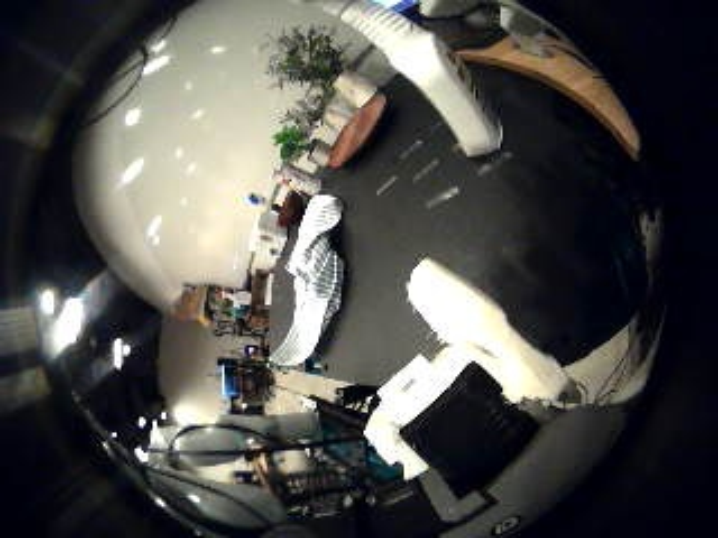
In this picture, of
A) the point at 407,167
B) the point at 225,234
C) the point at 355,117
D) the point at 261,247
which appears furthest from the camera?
the point at 225,234

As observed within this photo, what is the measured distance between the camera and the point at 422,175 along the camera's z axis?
0.772 ft

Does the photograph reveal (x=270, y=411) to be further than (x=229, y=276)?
Yes

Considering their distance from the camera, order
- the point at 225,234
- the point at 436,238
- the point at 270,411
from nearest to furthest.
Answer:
1. the point at 436,238
2. the point at 225,234
3. the point at 270,411

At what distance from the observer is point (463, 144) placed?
0.153m

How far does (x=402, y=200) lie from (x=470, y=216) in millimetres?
118

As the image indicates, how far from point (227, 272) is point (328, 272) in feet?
6.222

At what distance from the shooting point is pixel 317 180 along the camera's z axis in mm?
616

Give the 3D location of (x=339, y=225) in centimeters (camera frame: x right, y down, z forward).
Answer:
(-4.4, -10.0, 41.7)

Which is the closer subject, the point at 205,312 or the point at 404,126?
the point at 404,126

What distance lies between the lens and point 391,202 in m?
0.281

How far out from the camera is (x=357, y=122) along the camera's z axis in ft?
1.426

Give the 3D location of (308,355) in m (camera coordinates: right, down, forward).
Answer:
(-0.099, 0.182, 0.315)

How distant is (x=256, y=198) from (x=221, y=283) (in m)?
1.732

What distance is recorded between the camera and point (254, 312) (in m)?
1.428

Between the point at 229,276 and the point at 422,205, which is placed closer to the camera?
the point at 422,205

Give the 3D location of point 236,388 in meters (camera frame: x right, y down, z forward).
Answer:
(-2.843, 2.911, 2.883)

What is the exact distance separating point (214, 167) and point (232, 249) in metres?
0.829

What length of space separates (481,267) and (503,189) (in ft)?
0.299

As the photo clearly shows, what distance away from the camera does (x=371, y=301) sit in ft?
0.867

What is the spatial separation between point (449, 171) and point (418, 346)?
0.754 feet

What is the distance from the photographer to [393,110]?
13.86 inches

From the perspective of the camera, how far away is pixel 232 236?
1.217 m
